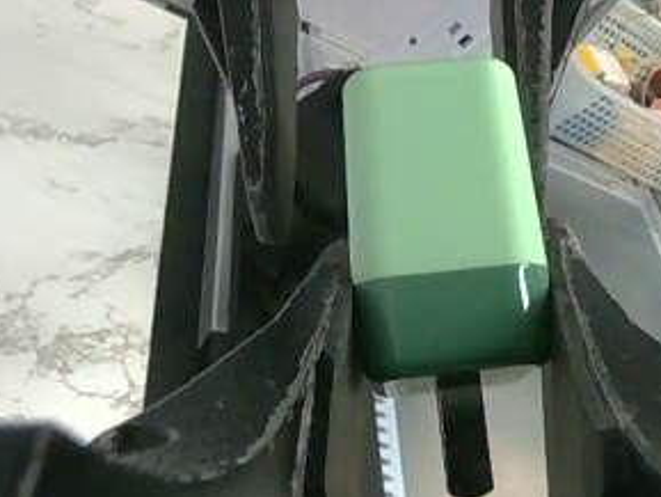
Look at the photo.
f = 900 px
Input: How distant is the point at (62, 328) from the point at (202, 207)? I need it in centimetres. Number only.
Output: 14.9
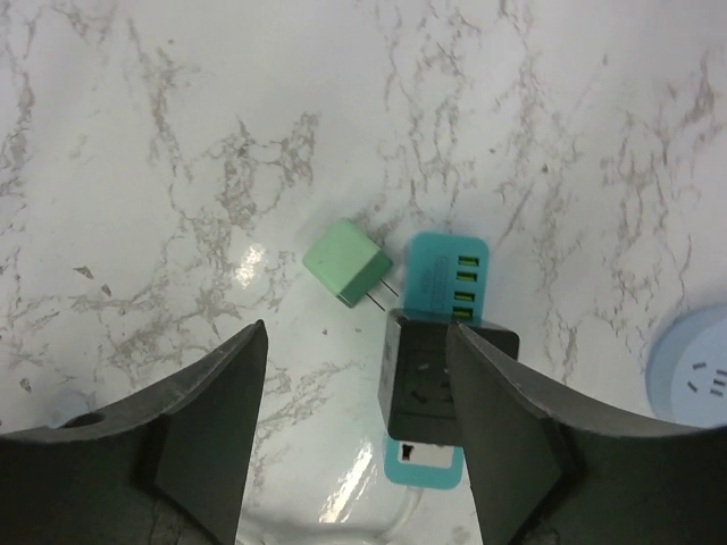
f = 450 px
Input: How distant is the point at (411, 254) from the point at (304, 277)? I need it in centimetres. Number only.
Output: 7.8
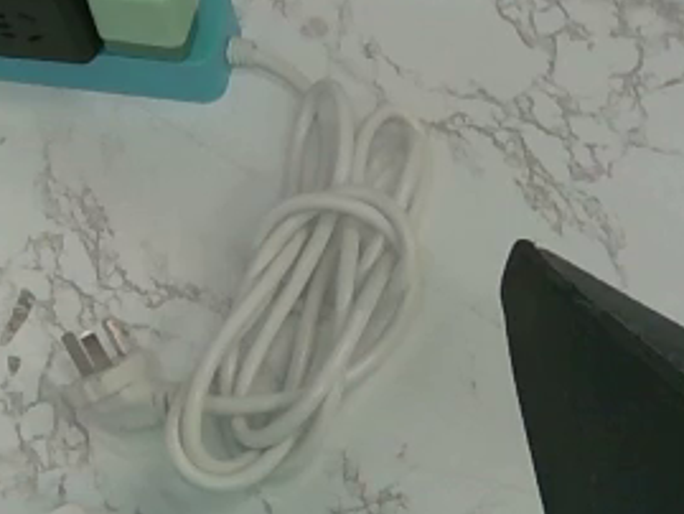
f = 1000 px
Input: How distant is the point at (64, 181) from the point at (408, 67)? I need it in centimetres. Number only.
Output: 16.9
